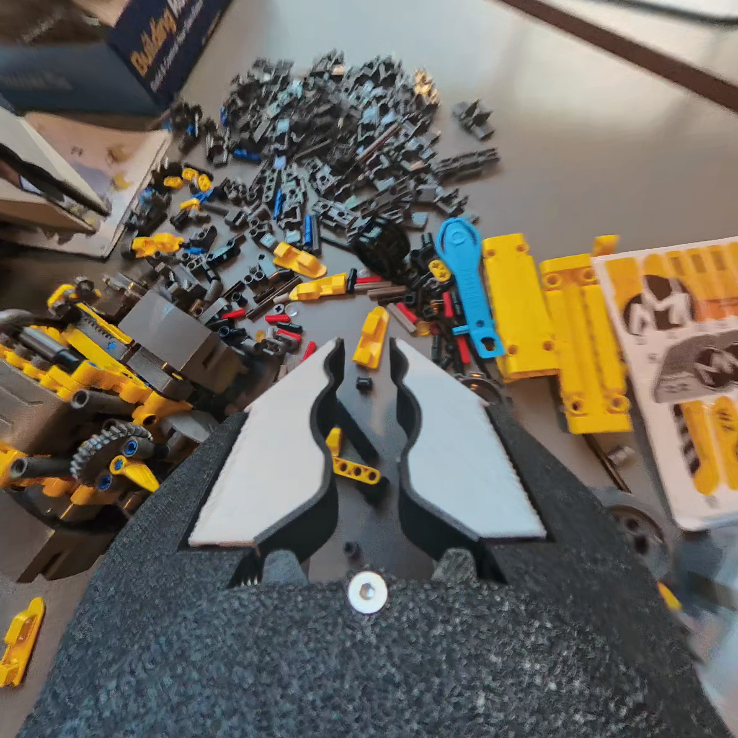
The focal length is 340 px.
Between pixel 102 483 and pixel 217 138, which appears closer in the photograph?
pixel 102 483

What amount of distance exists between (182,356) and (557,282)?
18.5 cm

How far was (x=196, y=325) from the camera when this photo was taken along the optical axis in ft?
0.524

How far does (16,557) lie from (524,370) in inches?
9.20

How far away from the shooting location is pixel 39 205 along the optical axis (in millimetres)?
209

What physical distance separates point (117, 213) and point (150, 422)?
8.68 inches

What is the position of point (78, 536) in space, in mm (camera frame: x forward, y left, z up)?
(148, 128, -74)

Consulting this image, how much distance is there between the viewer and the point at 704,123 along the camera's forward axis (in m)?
0.201

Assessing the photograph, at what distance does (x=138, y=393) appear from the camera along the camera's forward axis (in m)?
0.151

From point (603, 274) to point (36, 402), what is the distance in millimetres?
253

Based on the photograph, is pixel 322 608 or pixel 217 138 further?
pixel 217 138

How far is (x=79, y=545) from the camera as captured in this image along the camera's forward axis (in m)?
0.150

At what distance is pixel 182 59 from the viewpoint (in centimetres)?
31.3

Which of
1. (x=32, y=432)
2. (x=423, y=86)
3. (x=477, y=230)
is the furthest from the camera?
(x=423, y=86)

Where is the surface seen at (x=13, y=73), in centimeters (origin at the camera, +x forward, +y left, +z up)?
(31.4, 32.1, 26.7)

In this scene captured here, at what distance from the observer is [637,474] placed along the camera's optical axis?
152 millimetres

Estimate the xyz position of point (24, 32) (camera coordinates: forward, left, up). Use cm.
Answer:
(29.5, 29.2, 28.5)

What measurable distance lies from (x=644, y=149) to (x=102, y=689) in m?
0.308

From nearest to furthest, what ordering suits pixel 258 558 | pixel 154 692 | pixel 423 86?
pixel 154 692, pixel 258 558, pixel 423 86

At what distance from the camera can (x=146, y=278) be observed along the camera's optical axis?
25.5 centimetres

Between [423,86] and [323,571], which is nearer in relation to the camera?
[323,571]

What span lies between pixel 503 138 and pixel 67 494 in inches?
12.41

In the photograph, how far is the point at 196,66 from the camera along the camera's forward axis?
1.070ft
